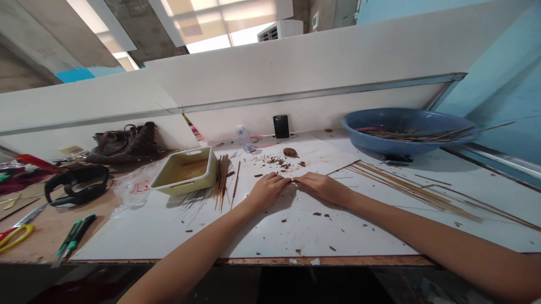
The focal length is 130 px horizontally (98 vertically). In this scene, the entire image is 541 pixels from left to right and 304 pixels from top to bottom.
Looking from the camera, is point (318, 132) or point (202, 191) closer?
point (202, 191)

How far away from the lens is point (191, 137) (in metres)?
0.774

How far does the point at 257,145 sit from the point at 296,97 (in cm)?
35.9

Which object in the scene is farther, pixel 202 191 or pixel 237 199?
pixel 202 191

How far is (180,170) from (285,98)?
638mm

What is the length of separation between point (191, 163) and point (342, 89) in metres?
0.811

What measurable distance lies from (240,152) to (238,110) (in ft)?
0.944

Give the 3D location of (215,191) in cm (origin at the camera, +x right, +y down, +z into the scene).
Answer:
(-19.0, 19.1, 47.3)

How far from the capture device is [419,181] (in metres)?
0.410

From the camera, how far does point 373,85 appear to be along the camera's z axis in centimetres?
55.3

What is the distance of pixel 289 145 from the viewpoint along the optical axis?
0.669m

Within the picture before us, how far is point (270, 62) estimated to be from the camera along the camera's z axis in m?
0.515

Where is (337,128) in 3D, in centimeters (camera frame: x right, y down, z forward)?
(41.3, -18.1, 76.8)

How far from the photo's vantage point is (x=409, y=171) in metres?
0.447

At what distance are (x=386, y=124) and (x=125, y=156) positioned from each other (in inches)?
51.81

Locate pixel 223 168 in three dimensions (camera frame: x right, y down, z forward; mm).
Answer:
(-196, 97, 582)

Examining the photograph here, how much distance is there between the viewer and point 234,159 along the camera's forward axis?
630 millimetres

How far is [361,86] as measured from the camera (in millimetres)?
553

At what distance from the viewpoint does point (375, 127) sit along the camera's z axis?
25.55 inches

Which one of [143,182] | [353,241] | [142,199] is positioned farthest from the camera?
[143,182]

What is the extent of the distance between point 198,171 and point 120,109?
58.7 centimetres

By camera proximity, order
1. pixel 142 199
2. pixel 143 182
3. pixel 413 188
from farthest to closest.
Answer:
1. pixel 143 182
2. pixel 142 199
3. pixel 413 188

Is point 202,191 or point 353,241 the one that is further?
point 202,191
